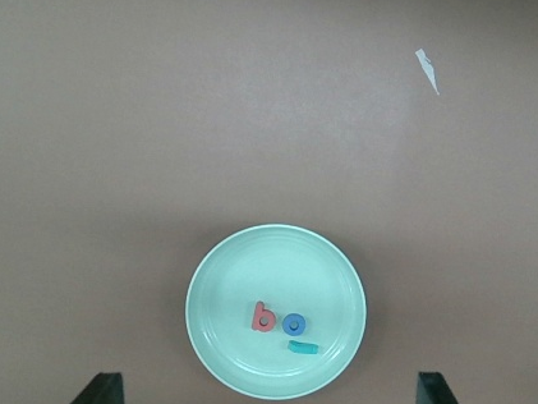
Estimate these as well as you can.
Quick check: width of the plate?
1: 4.8 in
2: 19.7 in
3: 12.4 in
4: 7.7 in
4: 7.7 in

